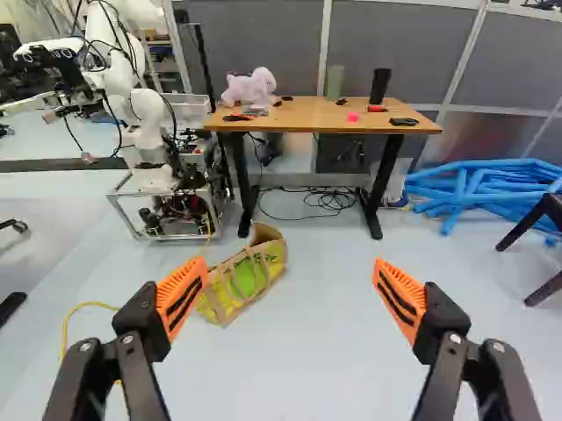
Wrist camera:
1. Quick one: depth of the surface at <510, 187>?
A: 1487 millimeters
B: 343 millimeters
C: 714 millimeters
D: 3095 millimeters
A
2. How far into the scene is the plush toy located at <252, 89>, counting from the camera?
A: 620 millimeters
B: 1085 millimeters
B
3. checking depth order, the surface at <233, 71> or the bag located at <269, 264> nearer the camera?
A: the bag located at <269, 264>
B: the surface at <233, 71>
A
